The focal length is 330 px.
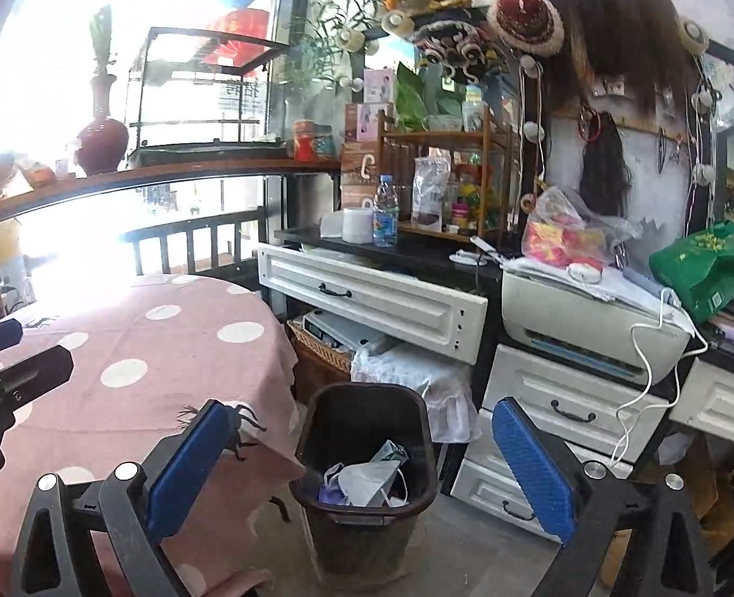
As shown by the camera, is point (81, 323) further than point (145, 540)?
Yes

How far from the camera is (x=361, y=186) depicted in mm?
1137

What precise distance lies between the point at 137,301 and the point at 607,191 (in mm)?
1151

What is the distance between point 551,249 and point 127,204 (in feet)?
5.291

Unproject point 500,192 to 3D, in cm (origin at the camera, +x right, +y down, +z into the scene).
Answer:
(40.5, -32.4, 90.1)

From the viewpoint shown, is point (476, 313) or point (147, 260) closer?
point (476, 313)

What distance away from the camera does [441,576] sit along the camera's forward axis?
2.067ft

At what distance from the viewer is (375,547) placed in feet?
1.330

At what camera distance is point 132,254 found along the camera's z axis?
1.212m

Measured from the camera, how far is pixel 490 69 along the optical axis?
827 mm

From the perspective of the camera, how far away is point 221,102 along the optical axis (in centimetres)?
122.0

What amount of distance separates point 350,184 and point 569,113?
803 mm

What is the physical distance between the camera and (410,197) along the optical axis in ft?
3.595

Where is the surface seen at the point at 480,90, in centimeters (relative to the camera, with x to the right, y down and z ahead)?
(36.9, -68.2, 86.9)

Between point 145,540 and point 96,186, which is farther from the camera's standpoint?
point 96,186

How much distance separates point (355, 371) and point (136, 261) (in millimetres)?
1140

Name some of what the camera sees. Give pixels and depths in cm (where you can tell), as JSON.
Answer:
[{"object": "dark trash bin", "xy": [365, 446], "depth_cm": 67.1}, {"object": "printer", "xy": [589, 306], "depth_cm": 48.6}, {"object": "round table", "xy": [111, 351], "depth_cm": 36.6}, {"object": "water bottle", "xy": [387, 211]}]

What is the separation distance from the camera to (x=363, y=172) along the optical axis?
111.2 cm
